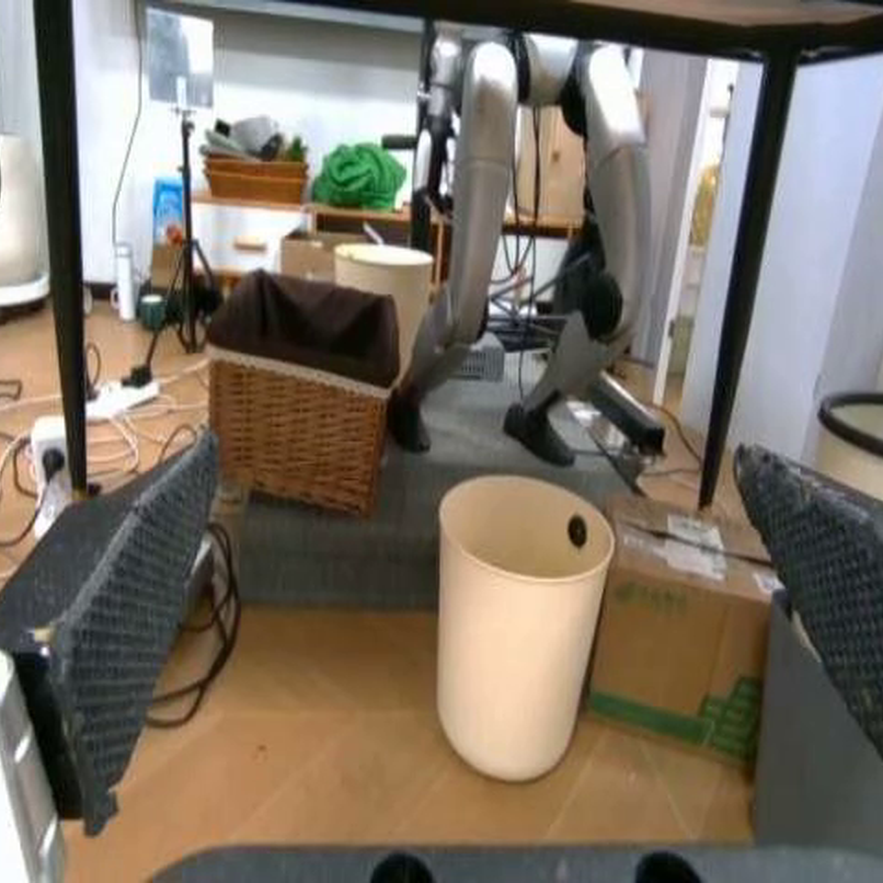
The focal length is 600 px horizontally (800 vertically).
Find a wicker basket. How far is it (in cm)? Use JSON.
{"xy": [300, 431], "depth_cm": 100.9}
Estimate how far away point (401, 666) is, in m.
0.94
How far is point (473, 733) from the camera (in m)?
0.76
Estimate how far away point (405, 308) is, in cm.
139.9
